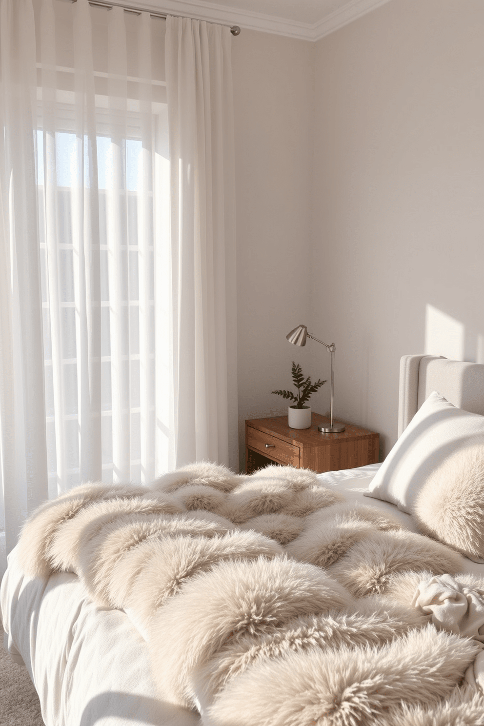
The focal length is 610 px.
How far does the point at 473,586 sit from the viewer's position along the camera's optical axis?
1431 mm

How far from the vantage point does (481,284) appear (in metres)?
2.60

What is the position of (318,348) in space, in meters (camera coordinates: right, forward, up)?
(0.47, 3.74, 0.09)

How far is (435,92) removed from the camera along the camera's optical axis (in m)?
2.77

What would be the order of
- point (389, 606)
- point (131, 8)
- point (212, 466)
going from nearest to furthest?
1. point (389, 606)
2. point (212, 466)
3. point (131, 8)

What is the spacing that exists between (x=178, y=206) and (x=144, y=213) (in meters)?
0.19

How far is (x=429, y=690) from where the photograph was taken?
101 centimetres

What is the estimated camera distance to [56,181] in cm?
287

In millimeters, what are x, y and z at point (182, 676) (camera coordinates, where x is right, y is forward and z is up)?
(-110, 1120, -579)

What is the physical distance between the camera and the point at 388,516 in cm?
186

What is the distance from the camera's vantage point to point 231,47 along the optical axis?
3342mm

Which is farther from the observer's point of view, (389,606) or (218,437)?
(218,437)

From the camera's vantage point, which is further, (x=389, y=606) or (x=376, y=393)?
(x=376, y=393)

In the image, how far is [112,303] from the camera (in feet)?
10.1

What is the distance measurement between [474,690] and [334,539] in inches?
24.4

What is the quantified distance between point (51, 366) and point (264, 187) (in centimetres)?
159

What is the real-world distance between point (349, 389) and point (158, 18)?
221 centimetres

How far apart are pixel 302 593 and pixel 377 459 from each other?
6.86ft

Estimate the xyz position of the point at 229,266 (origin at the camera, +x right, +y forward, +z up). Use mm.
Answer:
(-71, 3352, 531)

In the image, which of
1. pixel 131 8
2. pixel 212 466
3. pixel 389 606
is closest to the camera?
pixel 389 606

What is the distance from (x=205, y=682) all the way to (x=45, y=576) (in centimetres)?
83

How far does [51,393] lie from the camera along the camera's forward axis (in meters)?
2.97
